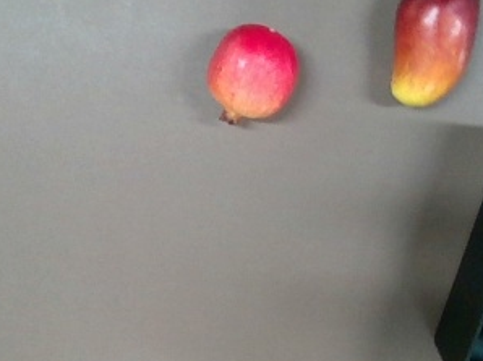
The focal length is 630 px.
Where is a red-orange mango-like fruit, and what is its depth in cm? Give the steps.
Location: (436, 13)
Edge pixels: (396, 30), (475, 36)
Span in pixels = sqrt((475 - 396)^2 + (36 - 30)^2) = 79 px
True span: about 6.4 cm
Depth = focal length * true span / span in pixels = 630 * 6.4 / 79 = 51.0 cm
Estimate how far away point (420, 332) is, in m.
0.618
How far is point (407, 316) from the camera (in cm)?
61.5
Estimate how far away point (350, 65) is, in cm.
57.4
